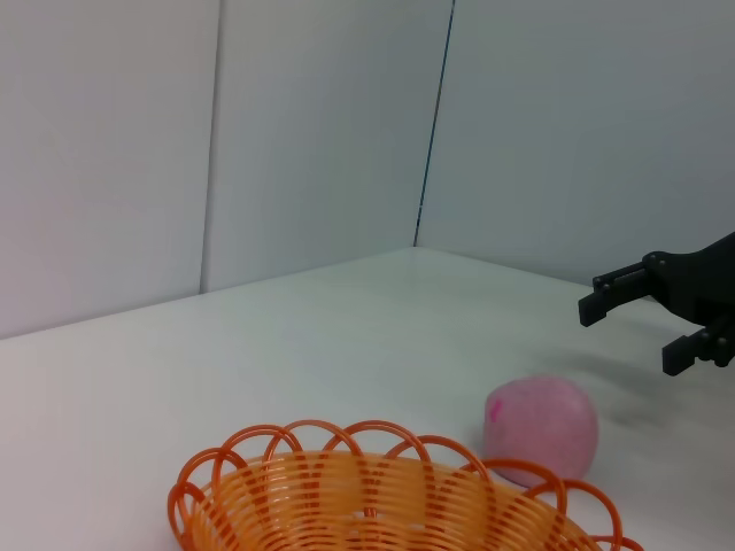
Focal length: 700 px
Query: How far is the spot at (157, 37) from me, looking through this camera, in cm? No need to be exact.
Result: 51
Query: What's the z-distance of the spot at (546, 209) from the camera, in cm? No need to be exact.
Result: 83
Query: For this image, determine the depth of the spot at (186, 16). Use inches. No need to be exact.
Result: 21
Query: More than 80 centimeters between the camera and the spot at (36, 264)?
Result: no
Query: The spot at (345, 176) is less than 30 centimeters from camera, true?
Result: no
